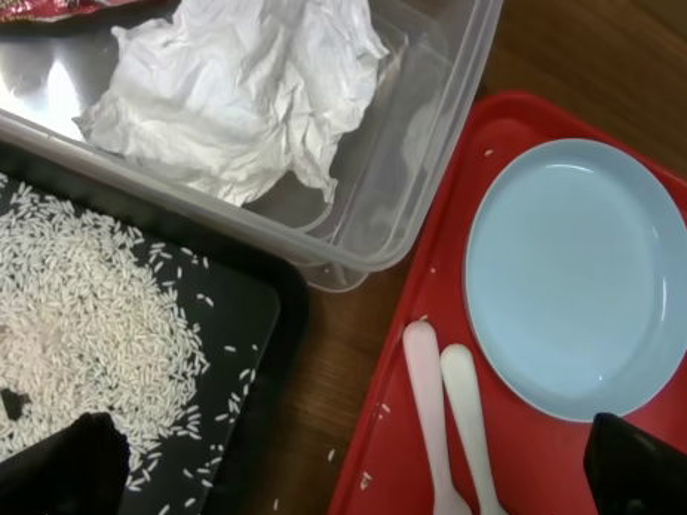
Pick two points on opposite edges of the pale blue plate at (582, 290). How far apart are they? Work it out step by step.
Real size ~ 18.6 cm
Edges: (580, 140), (580, 420)
Size in pixels = 420 - 140 = 280 px
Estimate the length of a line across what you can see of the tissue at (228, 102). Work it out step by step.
Real size ~ 14.3 cm
Edges: (98, 102), (370, 102)
Size in pixels = 370 - 98 = 272 px
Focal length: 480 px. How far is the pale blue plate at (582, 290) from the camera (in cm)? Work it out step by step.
Depth = focal length * real size / size in pixels = 480 * 18.6 / 280 = 31.9 cm
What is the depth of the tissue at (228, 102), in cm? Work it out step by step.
Depth = focal length * real size / size in pixels = 480 * 14.3 / 272 = 25.2 cm
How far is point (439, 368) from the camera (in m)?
0.30
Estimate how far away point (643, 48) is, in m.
0.38
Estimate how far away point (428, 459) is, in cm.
29.2
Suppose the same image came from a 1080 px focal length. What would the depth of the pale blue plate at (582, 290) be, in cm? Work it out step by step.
Depth = focal length * real size / size in pixels = 1080 * 18.6 / 280 = 71.7 cm
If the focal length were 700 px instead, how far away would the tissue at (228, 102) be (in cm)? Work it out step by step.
Depth = focal length * real size / size in pixels = 700 * 14.3 / 272 = 36.8 cm
